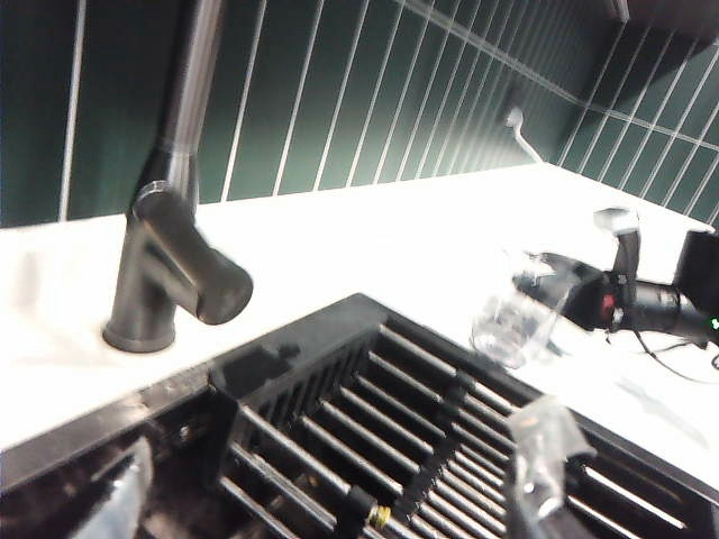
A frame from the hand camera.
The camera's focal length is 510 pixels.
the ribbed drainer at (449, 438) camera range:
47.2 centimeters
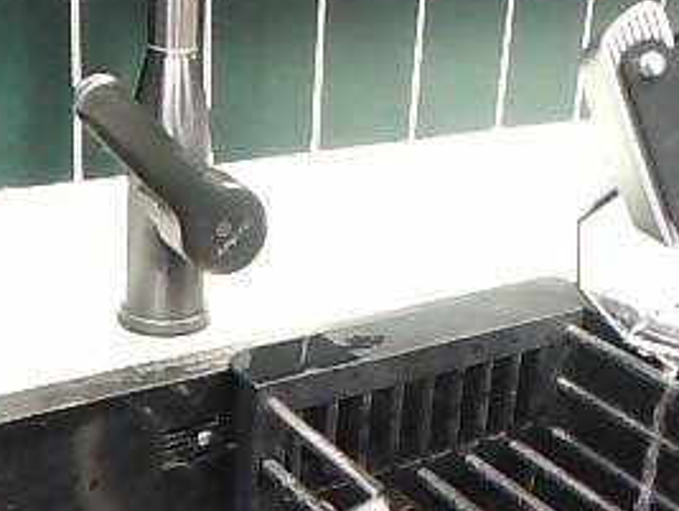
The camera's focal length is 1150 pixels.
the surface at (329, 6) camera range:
68.0 centimeters
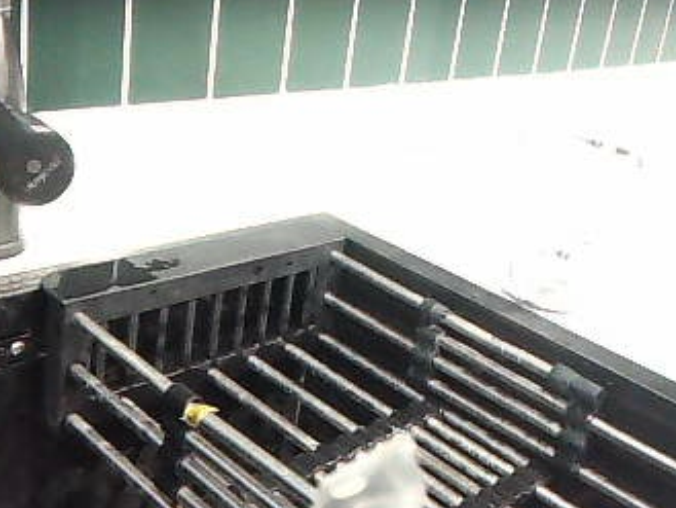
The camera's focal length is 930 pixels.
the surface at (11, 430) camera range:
53.5 centimeters
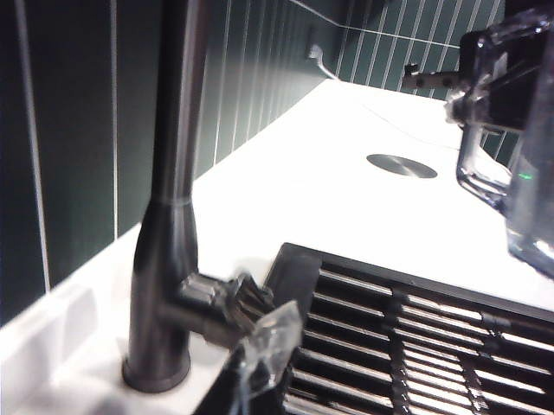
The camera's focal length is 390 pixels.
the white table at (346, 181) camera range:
76.3 centimeters
